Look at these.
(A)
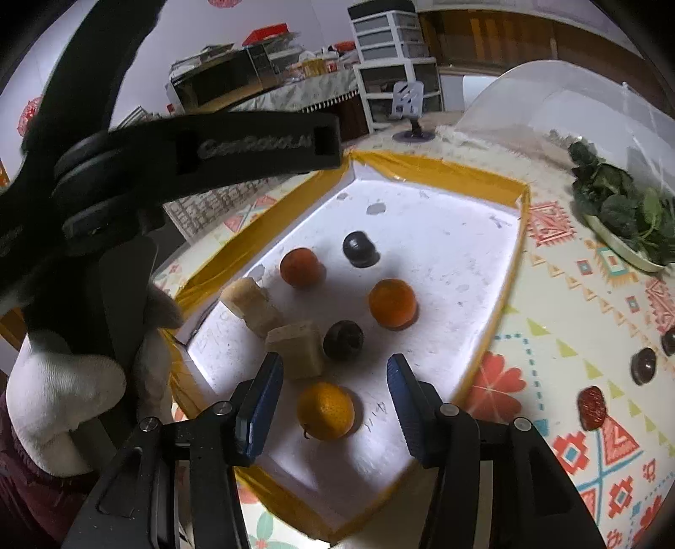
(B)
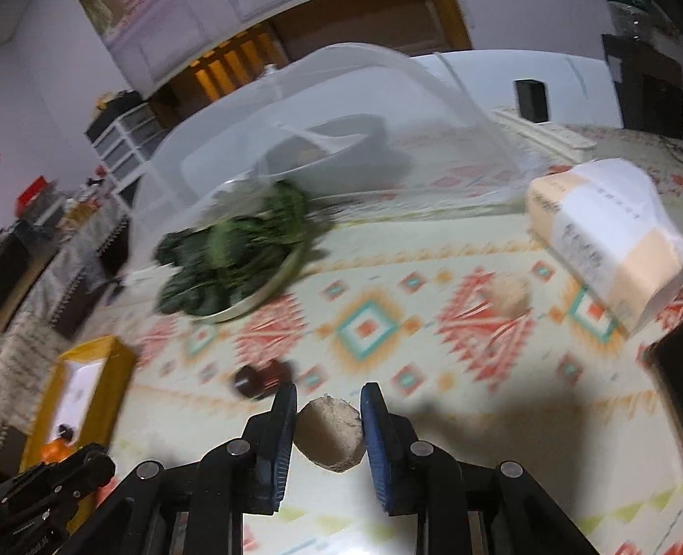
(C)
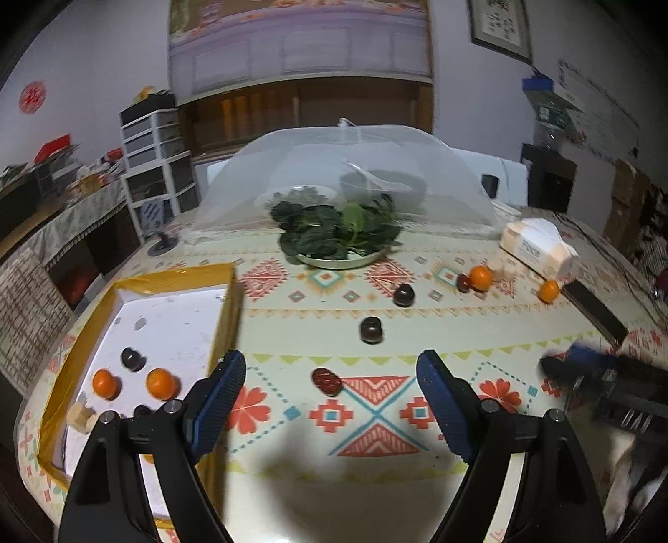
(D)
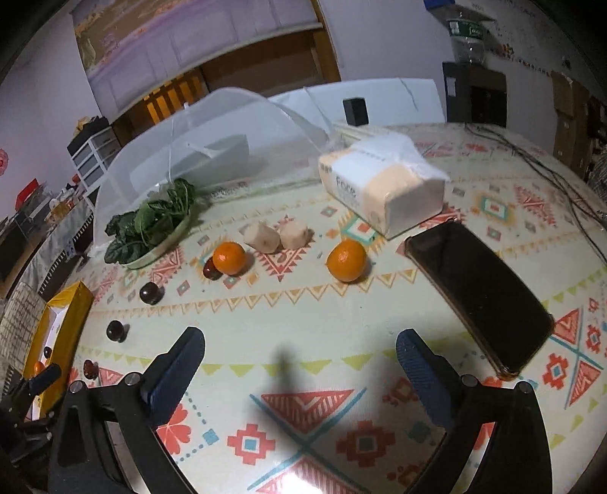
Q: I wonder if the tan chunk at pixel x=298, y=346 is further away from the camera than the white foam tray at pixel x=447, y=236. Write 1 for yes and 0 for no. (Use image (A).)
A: 0
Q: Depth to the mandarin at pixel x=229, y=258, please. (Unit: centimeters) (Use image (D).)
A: around 23.4 centimetres
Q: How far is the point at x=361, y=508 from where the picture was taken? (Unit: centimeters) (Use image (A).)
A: around 10.9 centimetres
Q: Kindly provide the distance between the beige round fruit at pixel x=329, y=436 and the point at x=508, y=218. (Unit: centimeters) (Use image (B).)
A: around 26.7 centimetres
